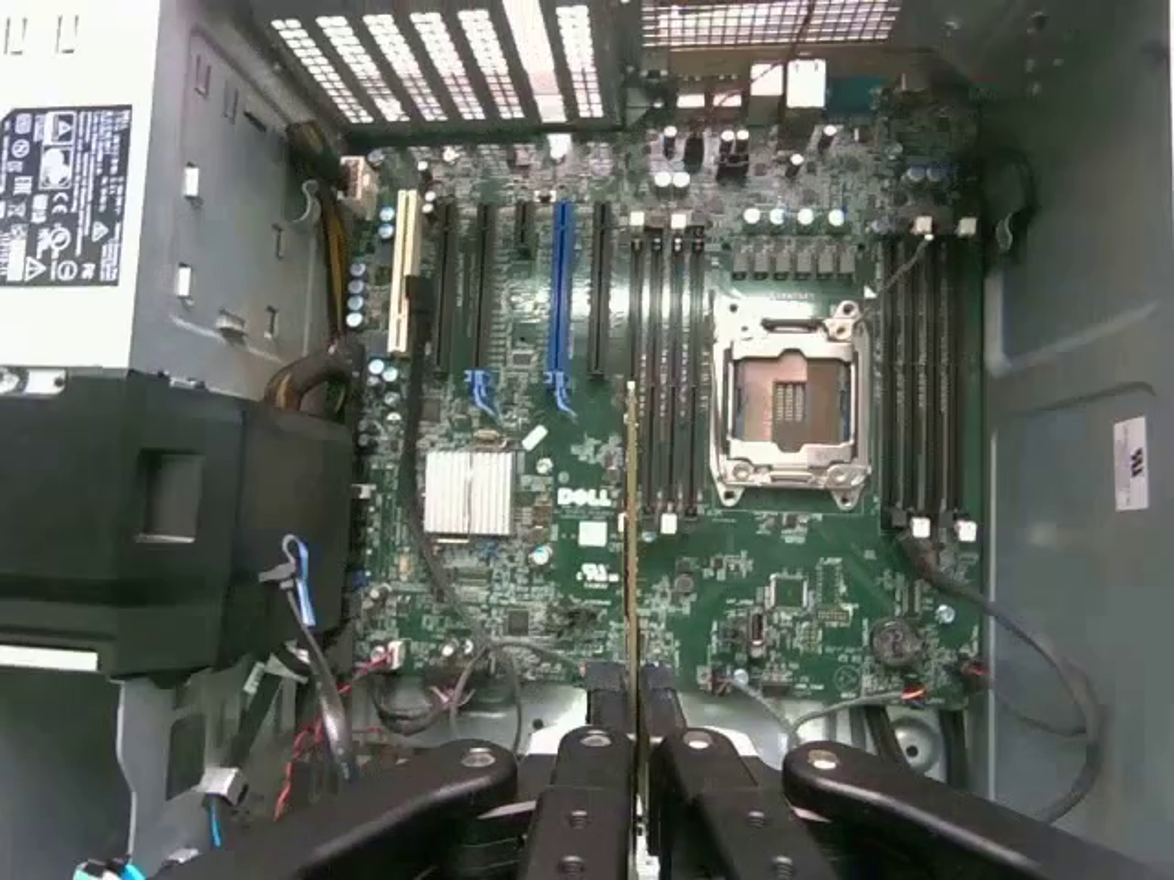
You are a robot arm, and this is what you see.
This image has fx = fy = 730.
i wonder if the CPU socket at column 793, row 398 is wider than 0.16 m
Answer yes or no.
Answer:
no
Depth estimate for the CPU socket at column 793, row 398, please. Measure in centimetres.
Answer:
35.7 cm
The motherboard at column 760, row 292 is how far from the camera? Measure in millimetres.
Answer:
364 mm
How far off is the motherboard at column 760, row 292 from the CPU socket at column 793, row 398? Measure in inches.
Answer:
2.2 in
